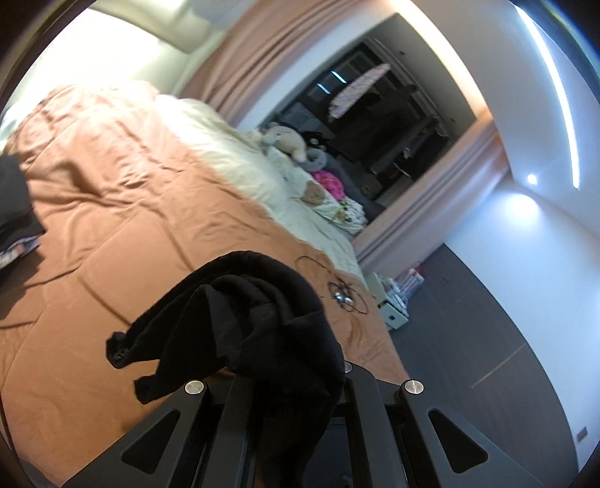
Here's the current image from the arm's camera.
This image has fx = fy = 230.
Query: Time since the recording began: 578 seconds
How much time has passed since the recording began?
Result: 578 seconds have passed since the recording began.
Query: Work out how far the spot at [126, 123] is from the camera's viewpoint.
Result: 436 mm
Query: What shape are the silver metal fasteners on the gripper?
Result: Round
Query: the spot at [402, 164] vs the spot at [397, 411], which is further away
Result: the spot at [402, 164]
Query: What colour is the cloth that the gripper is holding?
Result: Black
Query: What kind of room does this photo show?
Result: It shows a bedroom.
Query: Camera-to-spot at [221, 74] range?
Result: 1060 mm
Query: Which is the more faraway one, the white nightstand near [390, 311] or the blanket near [111, 225]?
Result: the white nightstand
